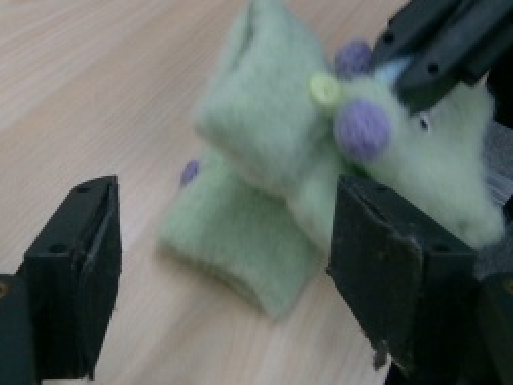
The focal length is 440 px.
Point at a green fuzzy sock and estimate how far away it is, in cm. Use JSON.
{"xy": [230, 232], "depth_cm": 16.9}
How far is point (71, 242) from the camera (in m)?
0.072
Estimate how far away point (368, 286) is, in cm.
8.3
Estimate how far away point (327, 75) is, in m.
0.131
